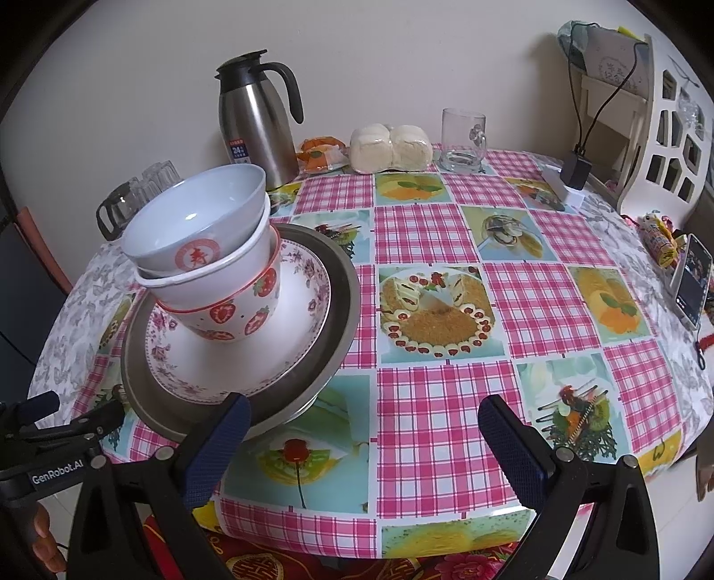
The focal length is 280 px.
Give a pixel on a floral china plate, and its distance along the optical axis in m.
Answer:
(232, 357), 0.207 m

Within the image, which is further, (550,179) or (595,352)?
(550,179)

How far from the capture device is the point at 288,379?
0.17m

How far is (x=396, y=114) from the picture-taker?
510mm

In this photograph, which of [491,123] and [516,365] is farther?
[491,123]

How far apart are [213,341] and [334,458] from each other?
0.466 feet

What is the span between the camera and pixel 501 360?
221 millimetres

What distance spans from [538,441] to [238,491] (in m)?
0.21

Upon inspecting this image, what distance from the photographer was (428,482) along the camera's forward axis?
0.546 ft

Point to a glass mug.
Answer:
(462,140)

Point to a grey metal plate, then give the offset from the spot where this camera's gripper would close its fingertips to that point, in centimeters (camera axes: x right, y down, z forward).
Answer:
[338,307], offset (-1.8, -4.2, 7.6)

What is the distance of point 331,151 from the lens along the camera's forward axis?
0.45 m

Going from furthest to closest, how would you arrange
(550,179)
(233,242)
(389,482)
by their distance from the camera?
(550,179) > (389,482) > (233,242)

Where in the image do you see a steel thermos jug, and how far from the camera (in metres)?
(259, 125), 0.361 metres

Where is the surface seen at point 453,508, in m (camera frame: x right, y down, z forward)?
(0.065, 0.137, 0.151)

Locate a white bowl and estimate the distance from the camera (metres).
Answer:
[201,285], 0.145 metres

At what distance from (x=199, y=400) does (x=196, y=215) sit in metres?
0.14

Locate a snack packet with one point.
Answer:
(321, 154)

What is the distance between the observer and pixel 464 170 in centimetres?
43.5

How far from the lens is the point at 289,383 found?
168mm

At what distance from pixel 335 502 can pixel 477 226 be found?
35.2cm

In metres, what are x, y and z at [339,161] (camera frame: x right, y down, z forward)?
(-0.041, -0.283, 0.451)

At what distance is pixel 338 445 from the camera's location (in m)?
0.19
